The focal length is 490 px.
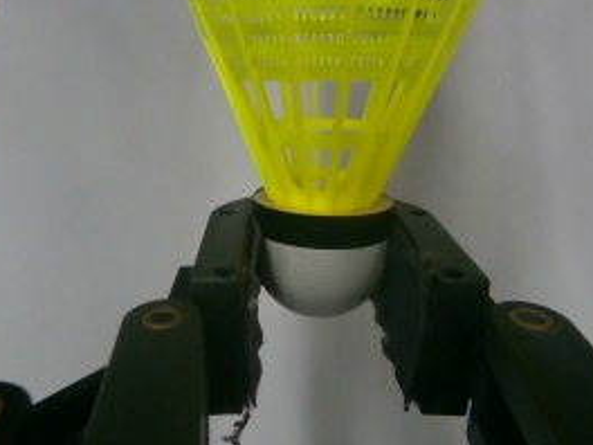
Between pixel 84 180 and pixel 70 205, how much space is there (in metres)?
0.012

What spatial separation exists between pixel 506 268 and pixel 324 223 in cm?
14.5

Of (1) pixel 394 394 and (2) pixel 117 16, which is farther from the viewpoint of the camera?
(2) pixel 117 16

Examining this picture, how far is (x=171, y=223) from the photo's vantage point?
196 mm

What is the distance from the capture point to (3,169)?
19.4 cm

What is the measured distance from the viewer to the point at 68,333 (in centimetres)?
18.4

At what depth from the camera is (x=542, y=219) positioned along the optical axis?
211 millimetres

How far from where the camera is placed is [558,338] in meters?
0.068

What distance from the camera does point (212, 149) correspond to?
0.667 feet

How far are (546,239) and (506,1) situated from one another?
11.2 cm

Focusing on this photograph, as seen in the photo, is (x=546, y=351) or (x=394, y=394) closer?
(x=546, y=351)

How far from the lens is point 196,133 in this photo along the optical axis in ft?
0.670

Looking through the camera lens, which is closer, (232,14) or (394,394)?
(232,14)

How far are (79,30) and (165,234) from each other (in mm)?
101

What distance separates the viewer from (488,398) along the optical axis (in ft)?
0.233

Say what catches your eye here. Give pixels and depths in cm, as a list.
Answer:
- skirt (333, 70): 7.1 cm

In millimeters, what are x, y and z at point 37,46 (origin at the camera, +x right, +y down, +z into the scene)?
(-114, -78, 206)

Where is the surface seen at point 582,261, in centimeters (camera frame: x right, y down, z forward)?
(11.9, 1.6, 20.9)
